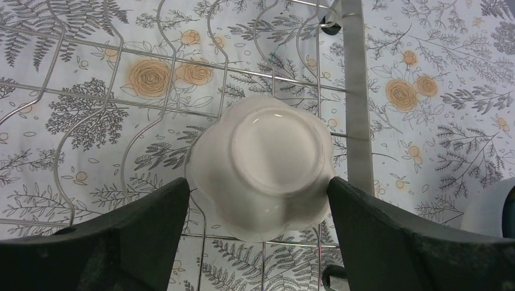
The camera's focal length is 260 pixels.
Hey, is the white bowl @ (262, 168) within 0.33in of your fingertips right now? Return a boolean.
false
